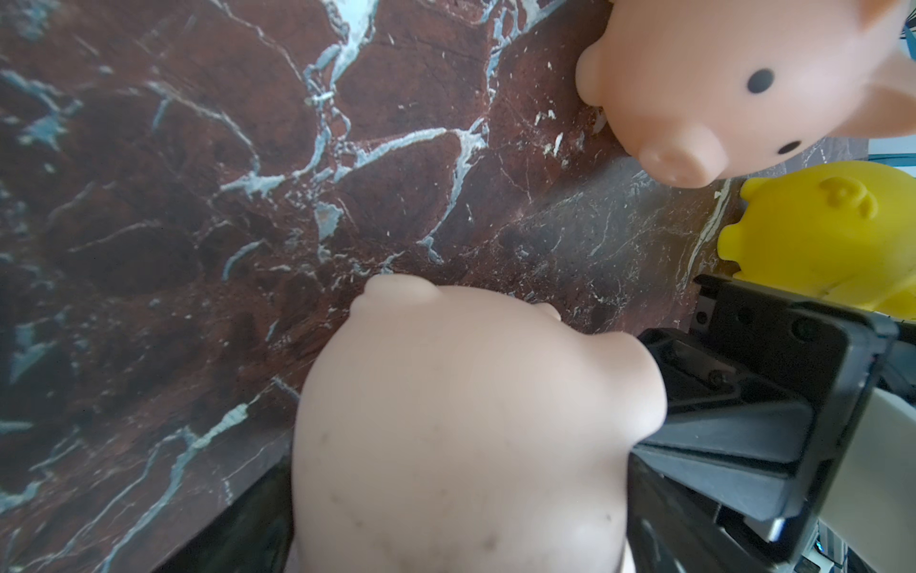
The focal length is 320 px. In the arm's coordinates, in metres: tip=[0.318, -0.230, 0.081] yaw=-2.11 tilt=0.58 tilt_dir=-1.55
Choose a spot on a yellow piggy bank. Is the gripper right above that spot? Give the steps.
Yellow piggy bank: pixel (822, 239)
Where the gripper would land: (457, 467)
Error right in the image ≈ 0.286 m
Error up in the image ≈ 0.057 m
Image right, in the arm's axes = (cos(yaw), sin(yaw)) = (cos(-2.11), sin(-2.11)) = (-0.513, -0.858)
Image up, in the arm's axes = (-sin(yaw), cos(yaw)) = (0.858, -0.513)
Move = error right × image right + error up × image up = 0.286 × (-0.513, -0.858) + 0.057 × (0.858, -0.513) = (-0.098, -0.275) m
Goal = tip + move = (0.318, -0.230) + (-0.098, -0.275) = (0.220, -0.505) m
Length of the move = √((-0.098)² + (-0.275)²) = 0.292 m
Lined up (within 0.02 m)? 0.292 ≥ 0.02, so no
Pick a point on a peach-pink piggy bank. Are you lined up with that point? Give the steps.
Peach-pink piggy bank: pixel (720, 84)
Where the gripper would land: (457, 467)
Error right in the image ≈ 0.104 m
Error up in the image ≈ 0.114 m
Image right, in the arm's axes = (cos(yaw), sin(yaw)) = (cos(-2.11), sin(-2.11)) = (-0.513, -0.858)
Image up, in the arm's axes = (-sin(yaw), cos(yaw)) = (0.858, -0.513)
Move = error right × image right + error up × image up = 0.104 × (-0.513, -0.858) + 0.114 × (0.858, -0.513) = (0.044, -0.148) m
Goal = tip + move = (0.318, -0.230) + (0.044, -0.148) = (0.362, -0.378) m
Length of the move = √(0.044² + (-0.148)²) = 0.154 m
Lined up (within 0.02 m)? 0.154 ≥ 0.02, so no
